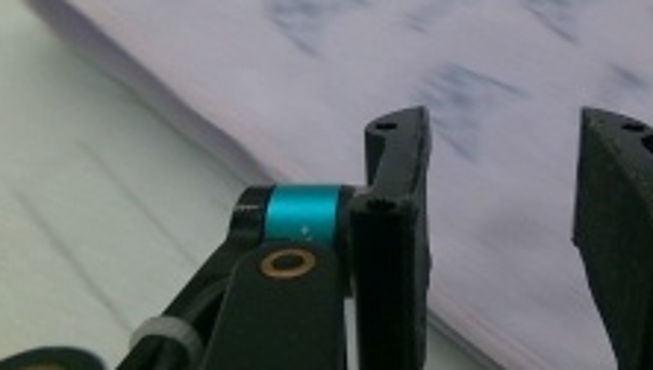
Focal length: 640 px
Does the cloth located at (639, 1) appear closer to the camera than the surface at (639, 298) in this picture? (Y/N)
N
